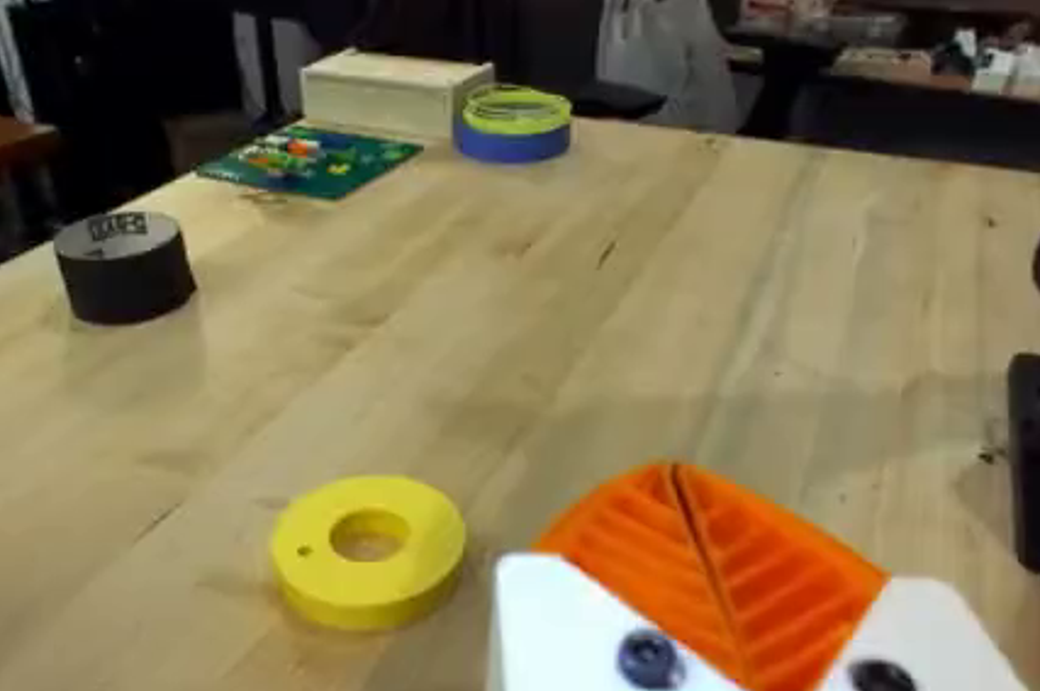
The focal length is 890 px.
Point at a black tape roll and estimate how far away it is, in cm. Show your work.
Pixel: (125, 266)
Opposite edges: (66, 282), (183, 251)
Apparent size = sqrt((183 - 66)^2 + (282 - 251)^2) = 121 px
True size: about 8.0 cm
Distance = focal length * true size / apparent size = 890 * 8.0 / 121 = 58.8 cm
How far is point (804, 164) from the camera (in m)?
0.853
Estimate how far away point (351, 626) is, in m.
0.380
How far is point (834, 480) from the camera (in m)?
0.461
